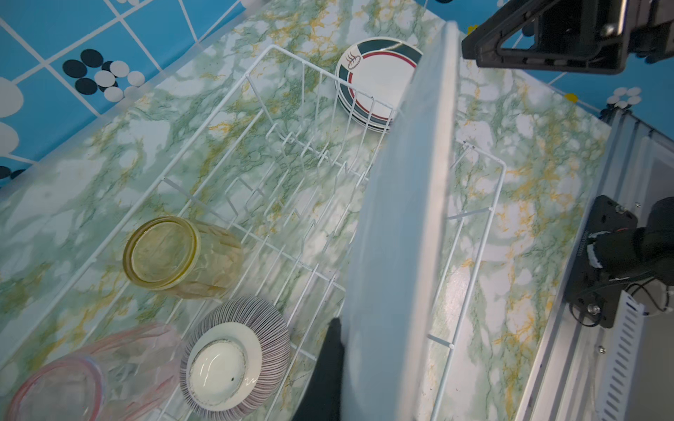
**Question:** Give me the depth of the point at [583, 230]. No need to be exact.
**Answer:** Around 40 centimeters

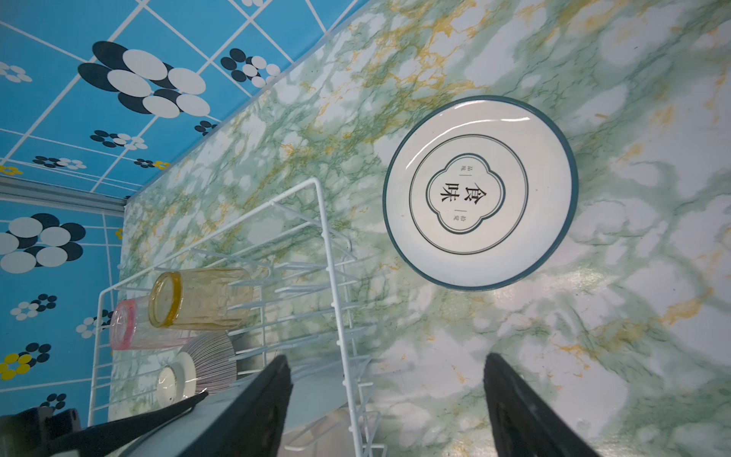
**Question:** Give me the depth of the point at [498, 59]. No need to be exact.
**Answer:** Around 28 centimeters

